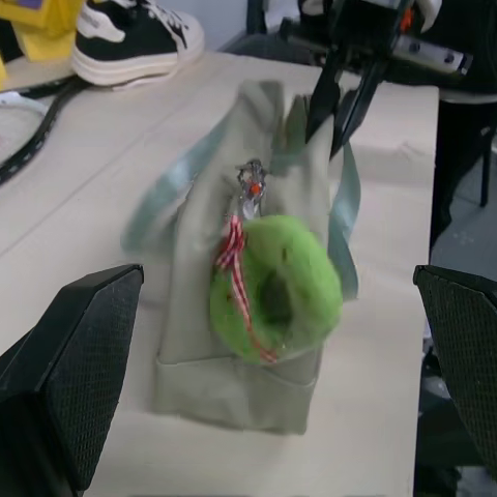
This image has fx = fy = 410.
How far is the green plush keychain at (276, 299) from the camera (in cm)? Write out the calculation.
True size ≈ 7.0 cm
Opposite edges: (276, 215), (276, 360)
Apparent size = 360 − 215 = 145 px
Depth = focal length × true size / apparent size = 410 × 7.0 / 145 = 19.8 cm
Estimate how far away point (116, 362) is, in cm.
8.3
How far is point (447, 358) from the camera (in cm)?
8.6
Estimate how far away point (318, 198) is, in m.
0.21
